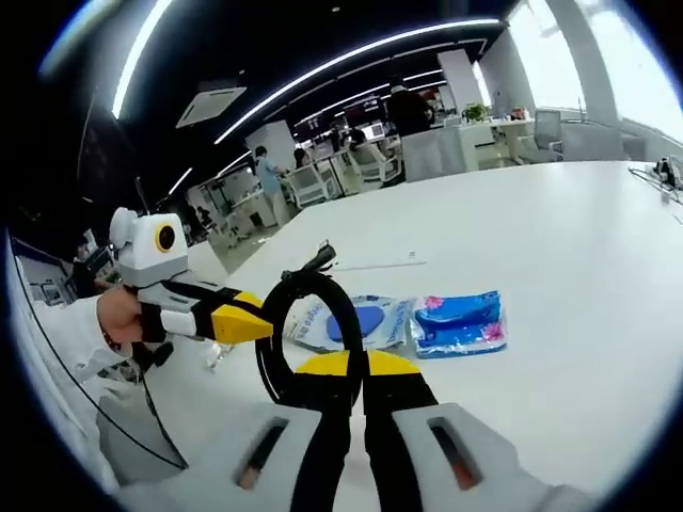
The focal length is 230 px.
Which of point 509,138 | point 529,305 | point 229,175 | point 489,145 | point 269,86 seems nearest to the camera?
point 529,305

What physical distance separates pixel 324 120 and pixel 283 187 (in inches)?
53.38

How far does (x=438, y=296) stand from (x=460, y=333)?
0.096 metres

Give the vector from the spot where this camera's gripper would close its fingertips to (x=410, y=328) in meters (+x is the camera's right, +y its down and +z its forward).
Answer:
(0.069, 0.056, 0.169)

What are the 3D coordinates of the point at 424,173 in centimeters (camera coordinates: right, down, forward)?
(49.8, -53.2, 147.3)

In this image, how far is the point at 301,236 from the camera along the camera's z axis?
88.7 centimetres

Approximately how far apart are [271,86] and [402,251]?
172.51 inches

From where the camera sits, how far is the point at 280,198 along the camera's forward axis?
368.8 cm

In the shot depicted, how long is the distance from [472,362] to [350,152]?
2.857m

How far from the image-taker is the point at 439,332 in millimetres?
293

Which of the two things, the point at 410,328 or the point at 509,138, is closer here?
the point at 410,328

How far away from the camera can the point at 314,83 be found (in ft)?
13.758

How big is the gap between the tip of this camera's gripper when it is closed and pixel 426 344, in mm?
199

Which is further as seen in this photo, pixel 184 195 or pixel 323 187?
pixel 184 195

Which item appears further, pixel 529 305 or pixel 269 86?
pixel 269 86

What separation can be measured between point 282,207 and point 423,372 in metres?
3.844

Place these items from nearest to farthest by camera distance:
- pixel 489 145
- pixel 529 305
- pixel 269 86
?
1. pixel 529 305
2. pixel 269 86
3. pixel 489 145

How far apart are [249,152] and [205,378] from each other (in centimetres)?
577.5

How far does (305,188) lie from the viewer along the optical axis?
3.091m

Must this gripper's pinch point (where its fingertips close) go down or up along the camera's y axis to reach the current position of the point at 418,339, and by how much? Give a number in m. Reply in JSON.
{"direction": "down", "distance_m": 0.072}

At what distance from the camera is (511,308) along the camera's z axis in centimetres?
27.2

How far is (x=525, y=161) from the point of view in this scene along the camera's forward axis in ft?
6.710

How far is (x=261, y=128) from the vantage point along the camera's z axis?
191.66 inches

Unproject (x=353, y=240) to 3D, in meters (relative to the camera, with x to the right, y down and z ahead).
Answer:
(0.001, -0.025, 0.672)

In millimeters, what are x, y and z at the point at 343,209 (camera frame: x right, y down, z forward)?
(-46, -173, 986)

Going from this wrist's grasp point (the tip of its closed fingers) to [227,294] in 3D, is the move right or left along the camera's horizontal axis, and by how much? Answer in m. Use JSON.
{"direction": "left", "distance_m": 0.121}

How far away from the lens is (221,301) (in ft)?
0.553
